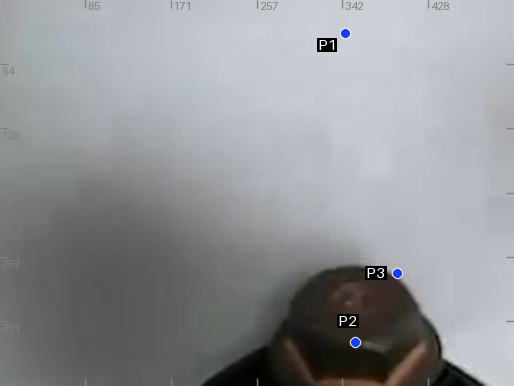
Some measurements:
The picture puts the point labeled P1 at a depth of 10 cm.
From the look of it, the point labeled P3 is 12 cm from the camera.
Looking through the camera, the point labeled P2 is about 11 cm away.
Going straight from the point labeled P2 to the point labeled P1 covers 4 cm.
